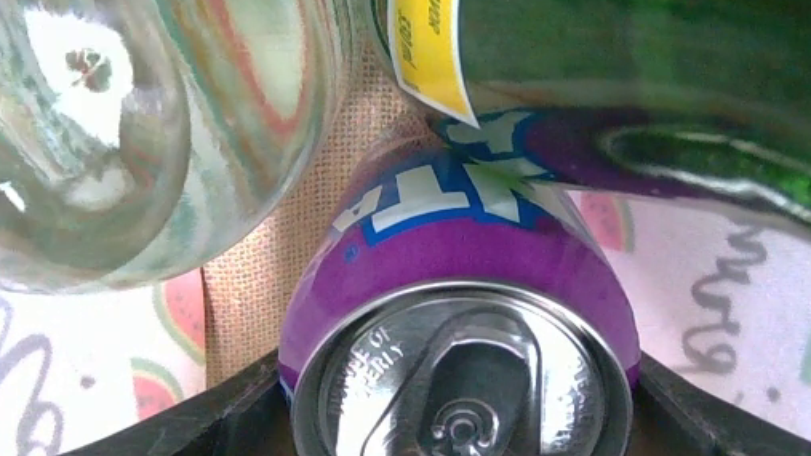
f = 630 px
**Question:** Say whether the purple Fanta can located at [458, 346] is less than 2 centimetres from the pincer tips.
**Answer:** no

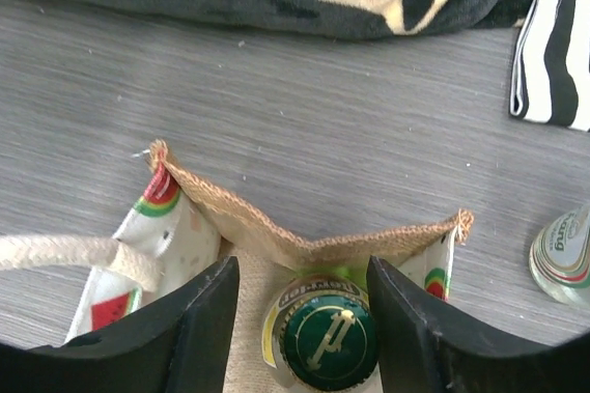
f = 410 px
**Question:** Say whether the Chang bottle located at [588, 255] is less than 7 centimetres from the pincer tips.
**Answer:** no

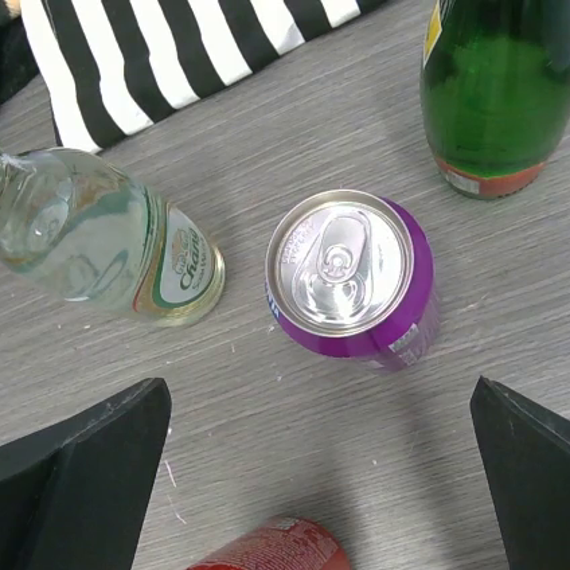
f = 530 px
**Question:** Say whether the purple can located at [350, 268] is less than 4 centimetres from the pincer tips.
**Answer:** no

